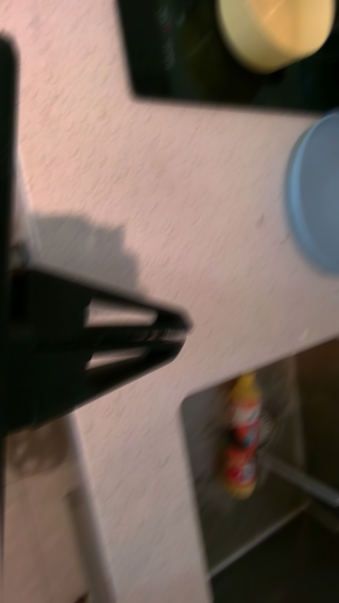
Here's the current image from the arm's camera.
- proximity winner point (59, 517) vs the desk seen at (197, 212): the desk seen at (197, 212)
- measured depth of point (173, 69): 272 mm
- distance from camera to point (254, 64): 301 mm
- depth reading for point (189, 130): 285 mm
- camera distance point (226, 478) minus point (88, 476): 346 mm
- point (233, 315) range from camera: 327 mm
